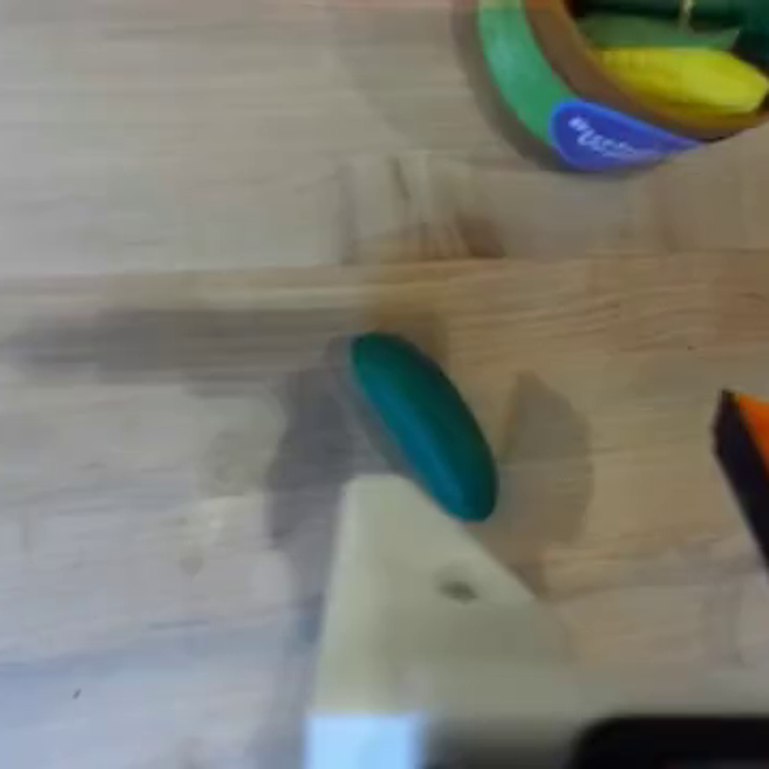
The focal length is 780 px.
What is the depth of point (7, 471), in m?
0.30
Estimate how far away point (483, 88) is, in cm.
34.7
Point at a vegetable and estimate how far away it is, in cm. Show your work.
Pixel: (424, 424)
Edge pixels: (372, 335), (489, 514)
Span in pixels = √((489 − 372)² + (514 − 335)²) = 214 px
True span ≈ 8.8 cm
Depth = focal length × true span ÷ span in pixels = 780 × 8.8 ÷ 214 = 32.1 cm
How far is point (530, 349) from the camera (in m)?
0.35
